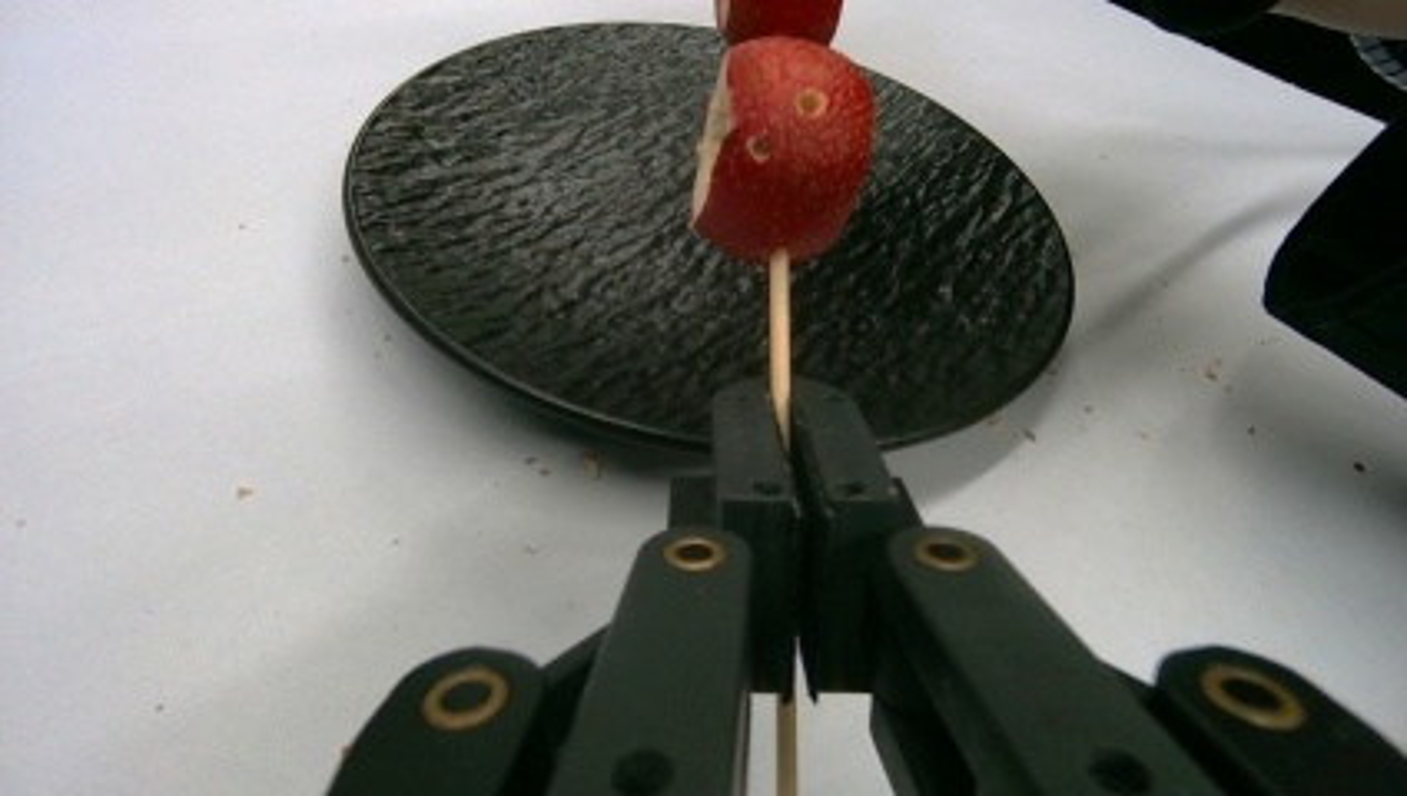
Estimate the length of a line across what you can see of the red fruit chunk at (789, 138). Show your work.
Actual size ≈ 3.1 cm
Edge pixels: (761, 259), (811, 46)
Size in pixels = √((811 - 761)² + (259 - 46)²) = 219 px
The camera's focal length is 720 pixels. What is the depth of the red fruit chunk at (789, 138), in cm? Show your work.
Depth = focal length · actual size / size in pixels = 720 · 3.1 / 219 = 10.2 cm
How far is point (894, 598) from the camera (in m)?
0.069
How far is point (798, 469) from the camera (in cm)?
9.2
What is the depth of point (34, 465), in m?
0.144
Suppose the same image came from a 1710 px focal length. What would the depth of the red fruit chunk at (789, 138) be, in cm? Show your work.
Depth = focal length · actual size / size in pixels = 1710 · 3.1 / 219 = 24.2 cm
